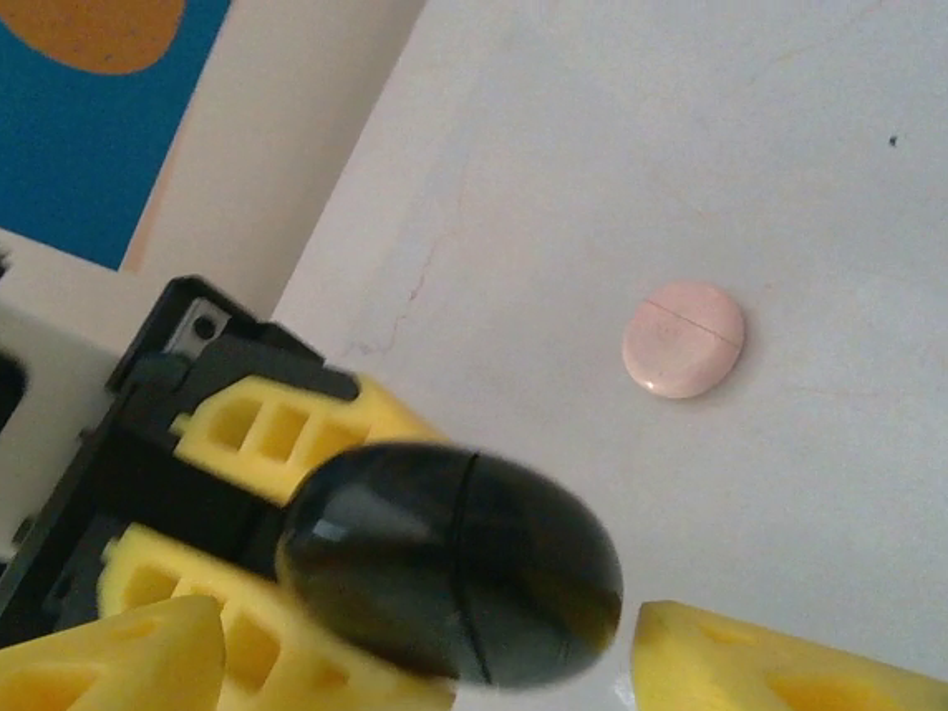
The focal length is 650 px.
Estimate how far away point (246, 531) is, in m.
0.154
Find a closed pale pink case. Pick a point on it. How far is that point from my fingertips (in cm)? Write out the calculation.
Where the fingertips would meet: at (428, 630), depth ≈ 9.4 cm
Closed pale pink case: at (685, 338), depth ≈ 25.9 cm
Ahead = object depth - fingertip depth = 25.9 - 9.4 = 16.5 cm
Right of the fingertips ≈ 10.5 cm
Down from the fingertips ≈ -5.7 cm
Straight-line distance = √(ahead² + right² + down²) = √(16.5² + 10.5² + (-5.7)²) = 20.4 cm
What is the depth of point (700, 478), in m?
0.258
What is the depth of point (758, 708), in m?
0.063
